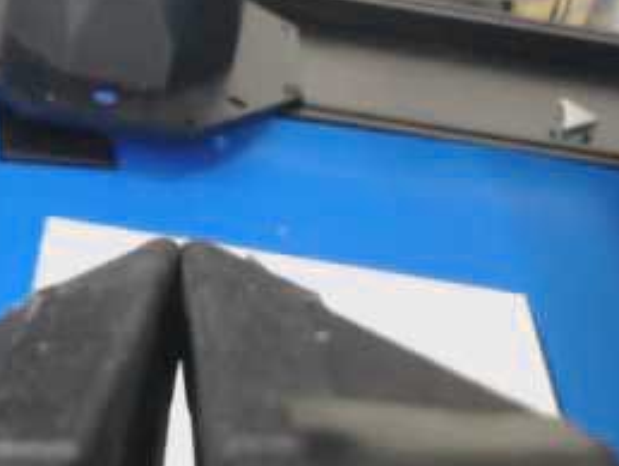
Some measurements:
**How far is the spot at <5, 296> beyond the spot at <377, 366> as seen from the camera?
[A] 90.9 cm
[B] 53.7 cm**
[B] 53.7 cm

**depth of the spot at <219, 154>
[A] 352.5 cm
[B] 166.7 cm
[C] 37.3 cm
[D] 78.9 cm**
[D] 78.9 cm

**how much further is the spot at <399, 195> than the spot at <305, 426> from the cam
[A] 110.3 cm
[B] 68.8 cm**
[B] 68.8 cm

**How far is the spot at <377, 366> from the spot at <305, 426>?**
1.4 cm

